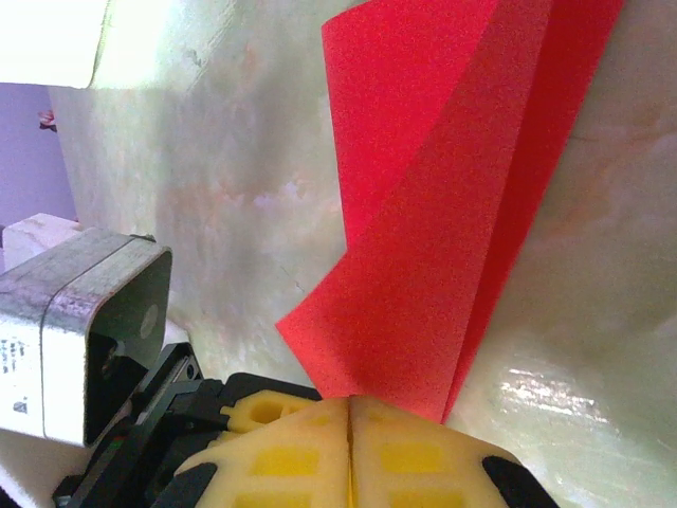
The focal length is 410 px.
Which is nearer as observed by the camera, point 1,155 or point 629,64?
point 629,64

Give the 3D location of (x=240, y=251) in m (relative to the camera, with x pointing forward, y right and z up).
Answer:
(0.206, -0.050, 0.002)

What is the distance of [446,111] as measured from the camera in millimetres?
92

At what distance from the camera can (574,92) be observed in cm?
7.8

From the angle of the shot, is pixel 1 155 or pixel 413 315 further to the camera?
pixel 1 155

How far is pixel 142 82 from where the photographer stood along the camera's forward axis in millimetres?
271

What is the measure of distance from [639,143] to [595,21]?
2.4 centimetres

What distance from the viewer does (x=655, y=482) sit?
8.3 cm

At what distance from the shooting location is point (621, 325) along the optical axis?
8.2 cm

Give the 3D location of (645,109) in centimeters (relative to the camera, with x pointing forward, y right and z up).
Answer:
(7.3, 5.4, 2.6)

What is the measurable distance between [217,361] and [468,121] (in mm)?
225

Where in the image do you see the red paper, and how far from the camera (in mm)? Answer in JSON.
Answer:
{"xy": [444, 212], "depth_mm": 96}

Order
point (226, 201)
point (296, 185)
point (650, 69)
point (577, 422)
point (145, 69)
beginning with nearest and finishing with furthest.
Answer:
1. point (650, 69)
2. point (577, 422)
3. point (296, 185)
4. point (226, 201)
5. point (145, 69)

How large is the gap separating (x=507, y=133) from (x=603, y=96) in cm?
1.8

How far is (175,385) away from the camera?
152 millimetres

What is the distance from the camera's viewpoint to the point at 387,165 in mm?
114

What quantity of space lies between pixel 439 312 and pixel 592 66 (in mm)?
61

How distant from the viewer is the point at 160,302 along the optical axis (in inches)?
4.83
